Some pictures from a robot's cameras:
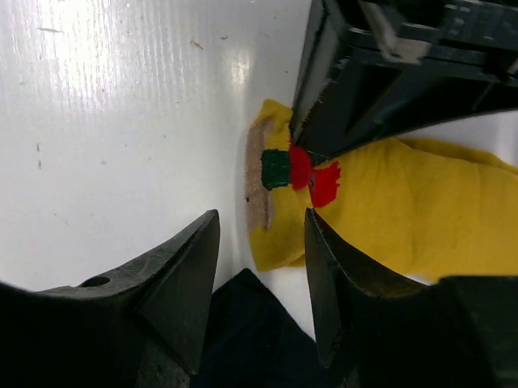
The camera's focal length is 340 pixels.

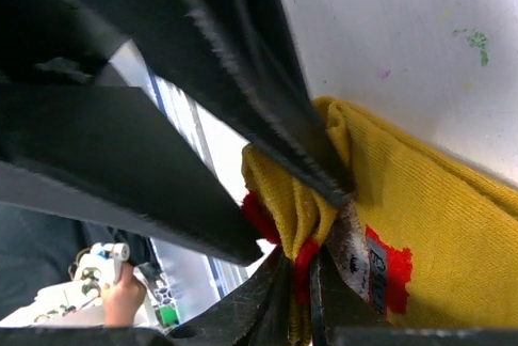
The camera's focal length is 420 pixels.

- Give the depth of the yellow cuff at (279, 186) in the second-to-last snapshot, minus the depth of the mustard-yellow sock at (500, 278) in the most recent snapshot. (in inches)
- 2.7 inches
